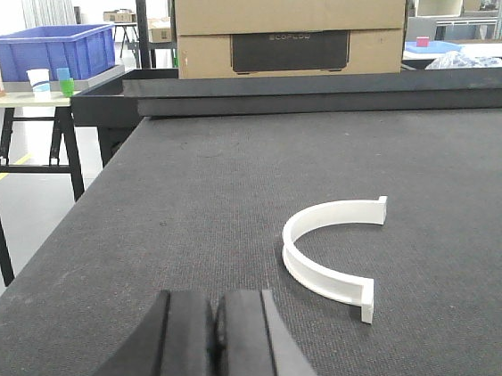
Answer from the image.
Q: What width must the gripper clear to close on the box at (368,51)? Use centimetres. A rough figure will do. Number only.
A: 9
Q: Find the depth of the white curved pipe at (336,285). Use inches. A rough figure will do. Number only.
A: 14
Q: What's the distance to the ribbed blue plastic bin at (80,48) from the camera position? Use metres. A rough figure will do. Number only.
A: 1.68
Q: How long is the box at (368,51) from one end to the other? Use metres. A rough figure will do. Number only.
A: 0.48
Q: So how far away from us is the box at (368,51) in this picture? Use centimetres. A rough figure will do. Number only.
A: 94
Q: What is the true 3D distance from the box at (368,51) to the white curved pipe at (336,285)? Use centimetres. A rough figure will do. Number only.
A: 74
